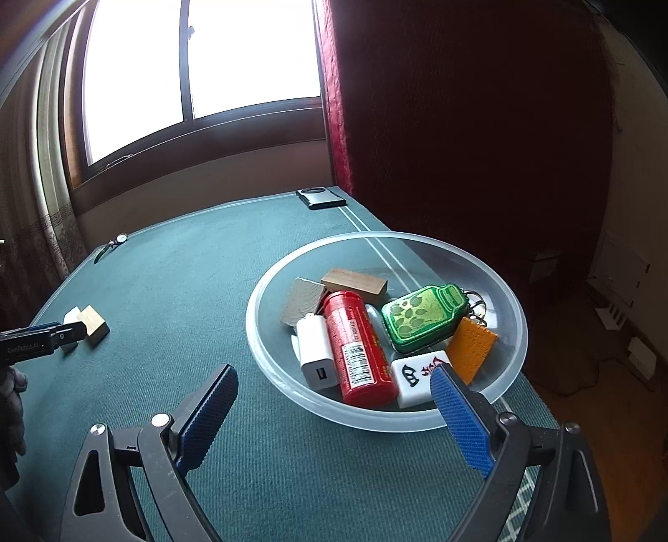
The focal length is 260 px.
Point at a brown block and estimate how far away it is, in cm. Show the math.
Pixel: (355, 284)
Edge pixels: (323, 276), (385, 292)
Size in the image = sqrt((385 - 323)**2 + (292 - 276)**2) = 64 px
Real size ~ 6.3 cm
Distance from the camera = focal length * real size / size in the image = 260 * 6.3 / 64 = 25.6 cm
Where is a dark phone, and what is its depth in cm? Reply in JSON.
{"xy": [320, 197], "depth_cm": 52.8}
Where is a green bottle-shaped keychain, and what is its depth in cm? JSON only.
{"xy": [422, 317], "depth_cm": 17.8}
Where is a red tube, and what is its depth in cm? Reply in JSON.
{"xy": [357, 340], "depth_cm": 16.4}
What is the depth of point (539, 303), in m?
0.96
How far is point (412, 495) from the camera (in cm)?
10.6
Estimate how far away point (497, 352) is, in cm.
16.6
